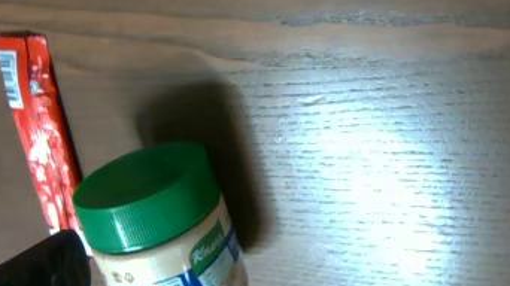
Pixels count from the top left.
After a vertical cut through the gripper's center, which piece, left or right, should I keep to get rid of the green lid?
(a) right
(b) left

(a) right

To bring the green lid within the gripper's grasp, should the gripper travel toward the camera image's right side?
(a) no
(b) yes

(a) no

